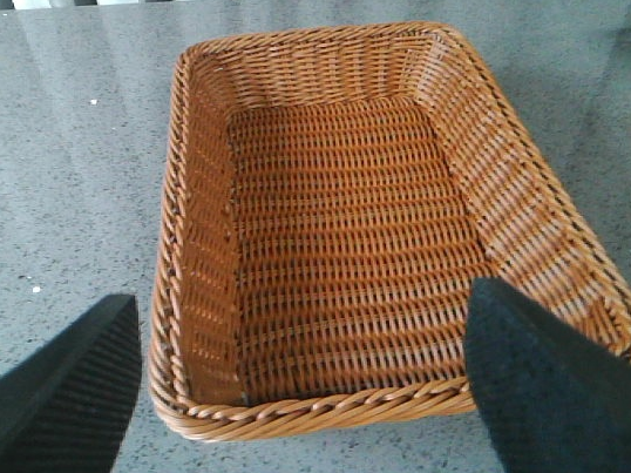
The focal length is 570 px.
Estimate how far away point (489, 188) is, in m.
0.398
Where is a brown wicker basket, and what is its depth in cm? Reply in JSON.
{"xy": [357, 171], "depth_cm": 44.2}
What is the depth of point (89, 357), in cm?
8.7
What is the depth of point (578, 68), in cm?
57.1
